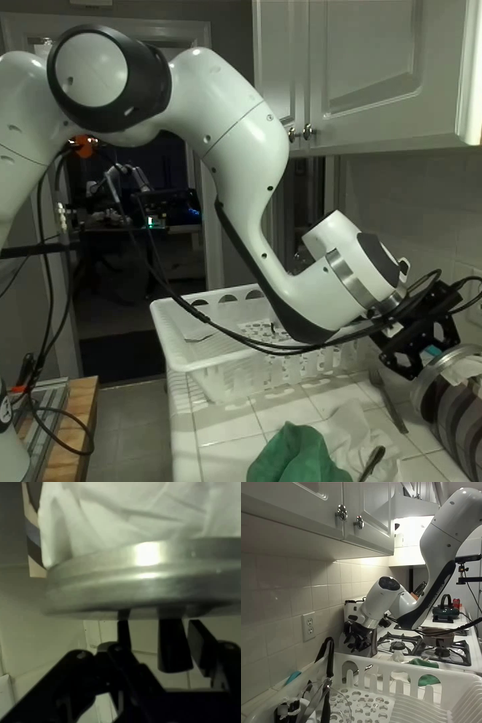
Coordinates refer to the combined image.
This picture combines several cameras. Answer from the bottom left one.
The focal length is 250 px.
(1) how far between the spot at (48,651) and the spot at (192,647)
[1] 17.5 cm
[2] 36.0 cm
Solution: 1
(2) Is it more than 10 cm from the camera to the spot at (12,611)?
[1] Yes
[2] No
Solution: 1
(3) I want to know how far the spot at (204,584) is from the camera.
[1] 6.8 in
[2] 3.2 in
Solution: 2
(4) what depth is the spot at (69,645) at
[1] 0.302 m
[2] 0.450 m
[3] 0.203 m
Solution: 1
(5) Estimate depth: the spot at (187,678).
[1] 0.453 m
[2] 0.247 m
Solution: 2
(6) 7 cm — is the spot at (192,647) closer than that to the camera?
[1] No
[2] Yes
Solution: 1
